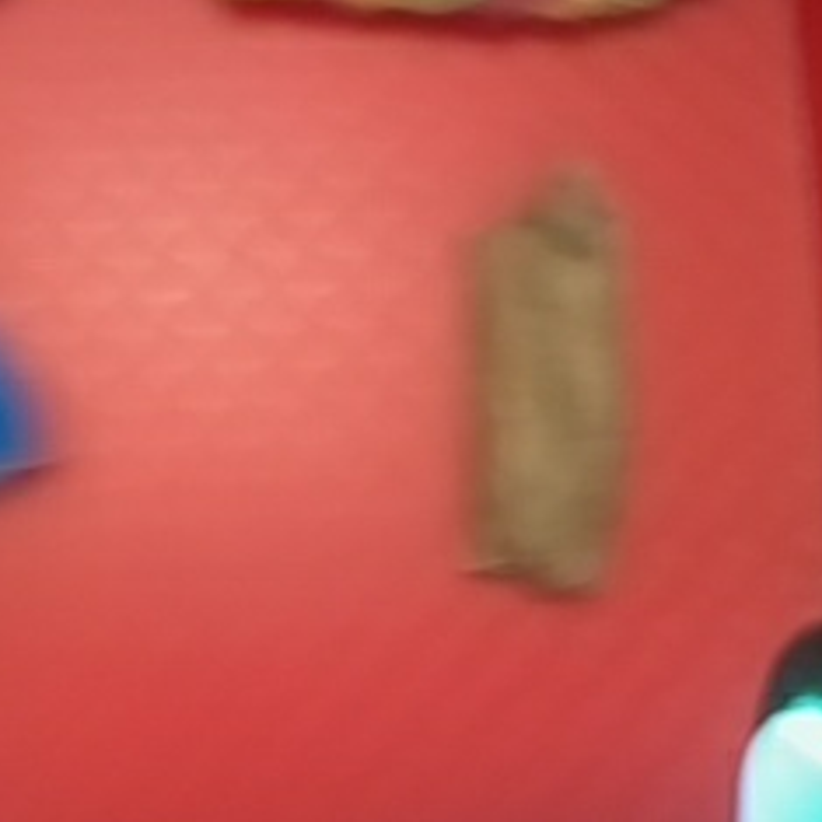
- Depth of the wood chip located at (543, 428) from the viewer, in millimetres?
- 183 mm.
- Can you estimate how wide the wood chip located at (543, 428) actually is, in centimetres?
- 2.5 cm.
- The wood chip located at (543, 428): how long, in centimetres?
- 6.7 cm.
